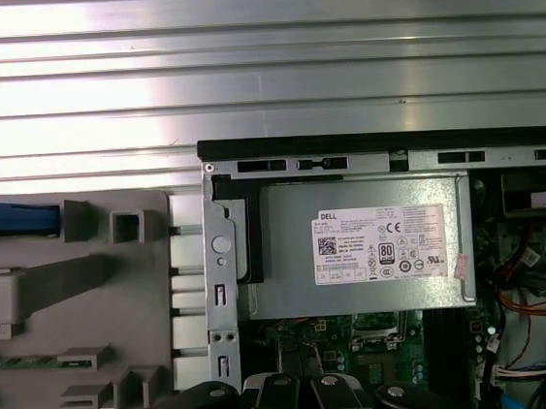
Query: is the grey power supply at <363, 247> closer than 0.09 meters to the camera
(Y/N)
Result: N.
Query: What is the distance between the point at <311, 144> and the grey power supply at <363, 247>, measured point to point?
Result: About 0.066 meters.
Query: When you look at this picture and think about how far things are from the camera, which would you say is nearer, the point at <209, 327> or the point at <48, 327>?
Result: The point at <209, 327>.
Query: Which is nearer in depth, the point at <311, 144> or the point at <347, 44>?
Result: The point at <311, 144>.
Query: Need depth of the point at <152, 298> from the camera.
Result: About 0.369 meters.
